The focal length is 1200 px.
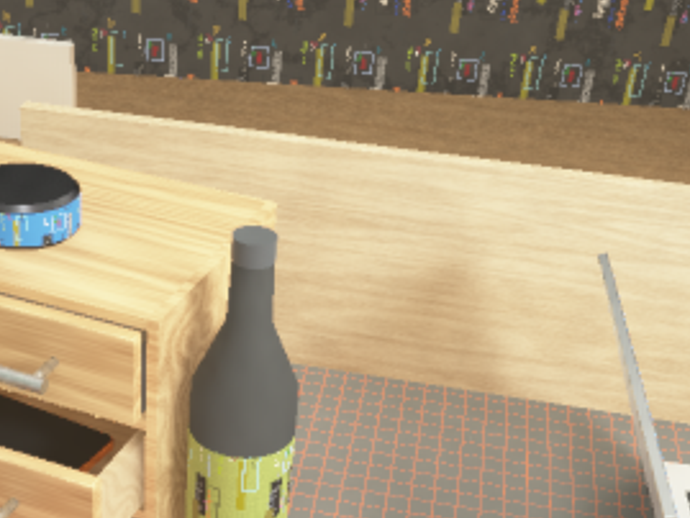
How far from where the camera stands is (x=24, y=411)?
3.025 feet

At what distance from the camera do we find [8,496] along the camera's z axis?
2.568 ft

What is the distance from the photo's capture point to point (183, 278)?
82.9 cm

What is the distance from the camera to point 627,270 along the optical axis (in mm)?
1287

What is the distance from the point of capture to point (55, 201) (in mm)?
841

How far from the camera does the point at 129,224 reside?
0.898 m

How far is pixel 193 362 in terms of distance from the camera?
33.50 inches
